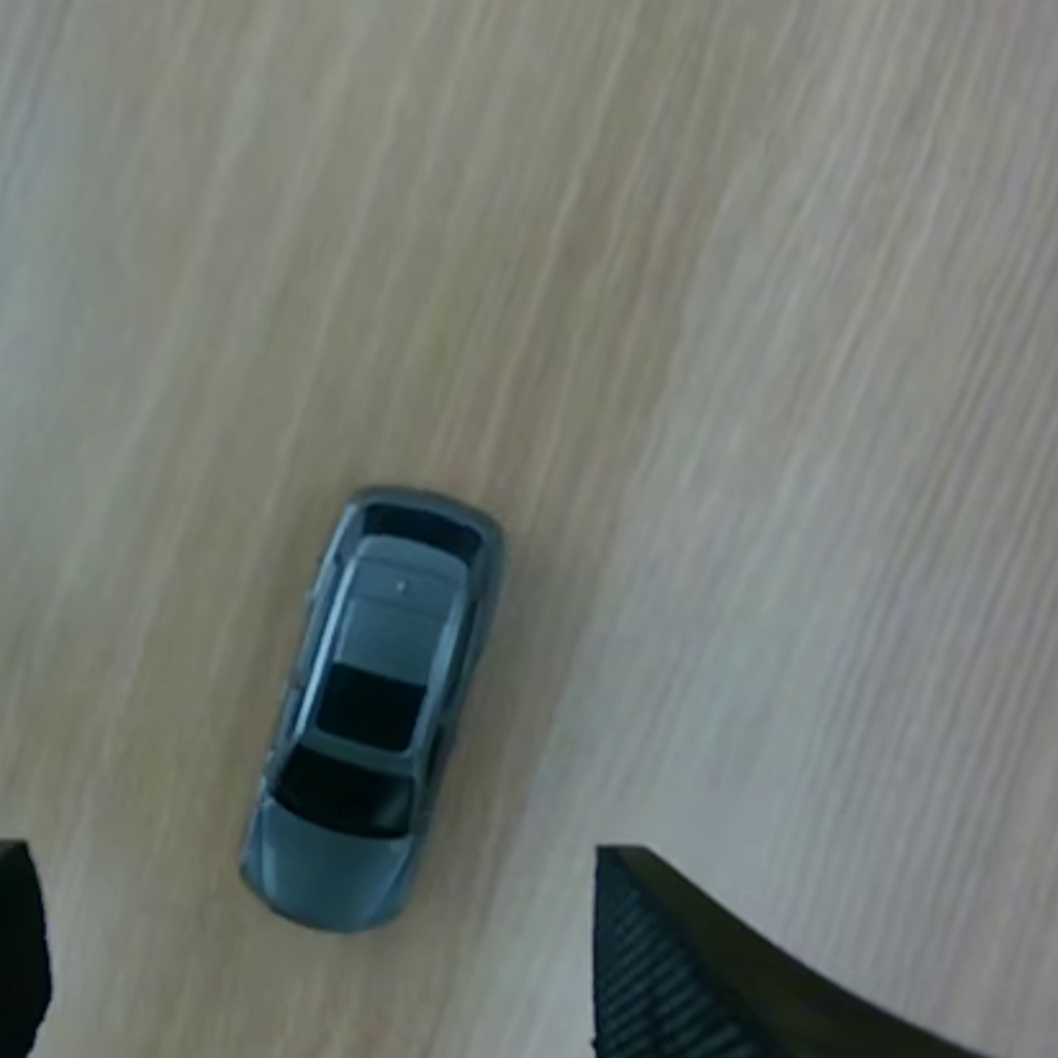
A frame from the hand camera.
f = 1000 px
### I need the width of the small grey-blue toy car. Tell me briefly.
Edge to edge, the small grey-blue toy car spans 2.4 centimetres.

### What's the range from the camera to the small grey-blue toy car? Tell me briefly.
The distance from the camera to the small grey-blue toy car is 14.0 centimetres.

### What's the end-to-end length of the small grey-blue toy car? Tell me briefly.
A ruler laid along the small grey-blue toy car would read about 6.7 centimetres.

